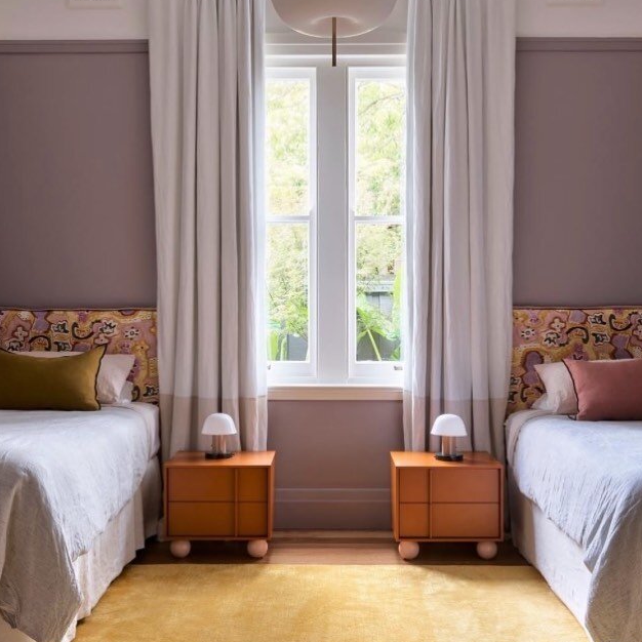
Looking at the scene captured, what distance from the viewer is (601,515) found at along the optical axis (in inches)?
101

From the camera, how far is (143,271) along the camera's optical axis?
13.8 feet

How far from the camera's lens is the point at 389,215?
170 inches

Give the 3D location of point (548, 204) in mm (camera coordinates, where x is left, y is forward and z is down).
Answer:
(-1188, 4149, -609)

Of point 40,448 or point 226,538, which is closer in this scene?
point 40,448

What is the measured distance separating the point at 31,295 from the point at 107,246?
19.1 inches

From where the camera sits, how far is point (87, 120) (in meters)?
4.21

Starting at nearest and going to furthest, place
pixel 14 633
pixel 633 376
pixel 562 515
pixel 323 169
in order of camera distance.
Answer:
pixel 14 633 < pixel 562 515 < pixel 633 376 < pixel 323 169

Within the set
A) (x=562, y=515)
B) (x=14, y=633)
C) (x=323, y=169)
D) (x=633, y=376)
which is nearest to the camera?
(x=14, y=633)

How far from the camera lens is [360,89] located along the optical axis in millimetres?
4314

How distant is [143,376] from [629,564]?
261 cm

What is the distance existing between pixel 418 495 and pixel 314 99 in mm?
2148

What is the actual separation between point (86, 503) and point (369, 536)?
66.9 inches

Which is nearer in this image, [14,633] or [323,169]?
[14,633]

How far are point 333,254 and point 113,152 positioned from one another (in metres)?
1.28

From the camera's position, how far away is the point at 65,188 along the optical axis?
4.22 meters

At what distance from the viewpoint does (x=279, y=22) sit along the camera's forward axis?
4170 mm

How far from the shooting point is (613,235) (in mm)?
4149

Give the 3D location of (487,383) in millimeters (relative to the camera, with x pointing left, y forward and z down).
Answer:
(-846, 4037, 315)

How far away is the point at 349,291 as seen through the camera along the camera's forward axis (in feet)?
14.0

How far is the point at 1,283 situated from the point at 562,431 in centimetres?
294

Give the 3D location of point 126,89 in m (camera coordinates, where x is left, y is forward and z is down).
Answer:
(1.02, 4.19, -1.21)

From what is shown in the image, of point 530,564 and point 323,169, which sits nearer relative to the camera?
point 530,564
